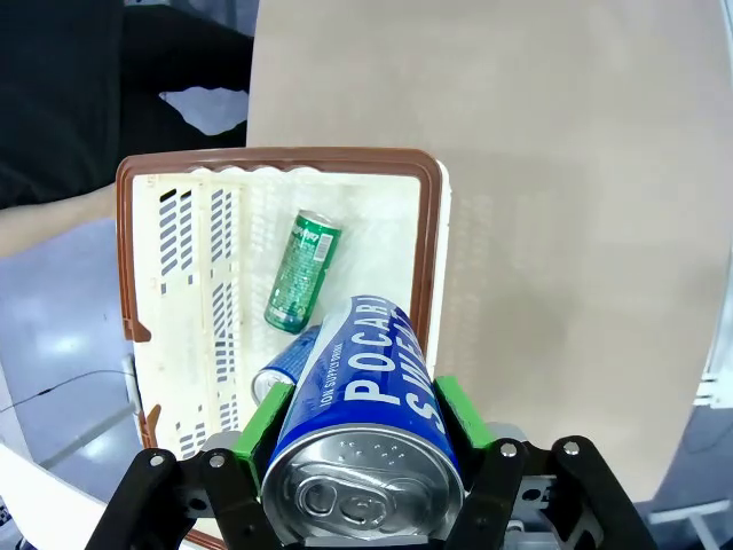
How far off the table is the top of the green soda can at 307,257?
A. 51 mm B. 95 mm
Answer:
A
